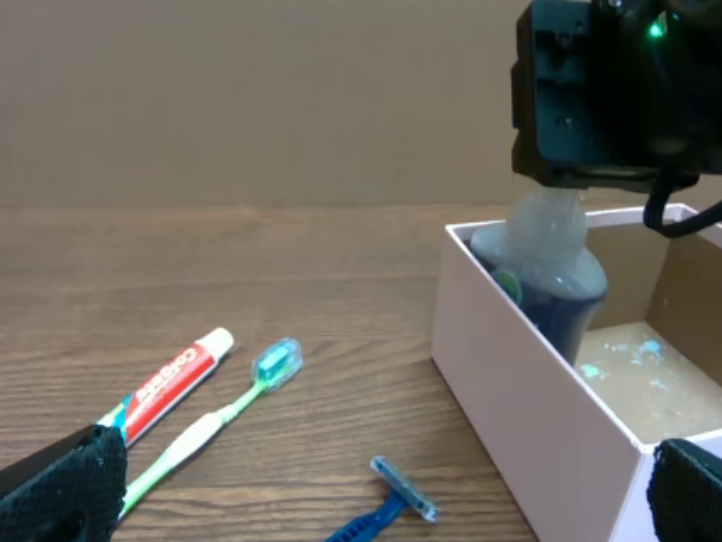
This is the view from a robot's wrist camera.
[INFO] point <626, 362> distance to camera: 0.386 m
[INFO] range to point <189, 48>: 0.527 m
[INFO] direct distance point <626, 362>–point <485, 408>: 0.139 m
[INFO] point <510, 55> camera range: 0.546 m
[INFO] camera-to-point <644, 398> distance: 0.355 m
